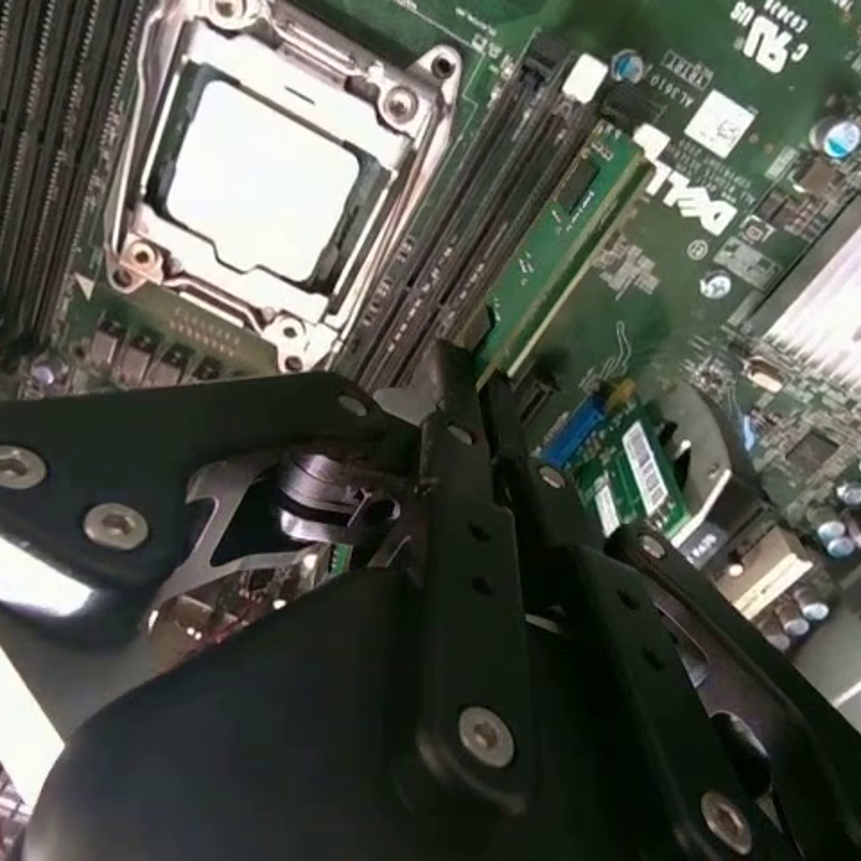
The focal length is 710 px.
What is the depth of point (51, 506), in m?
0.073
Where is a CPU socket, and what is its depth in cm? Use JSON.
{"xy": [280, 156], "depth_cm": 18.1}
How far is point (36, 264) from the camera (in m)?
0.210
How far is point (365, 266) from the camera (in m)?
0.200
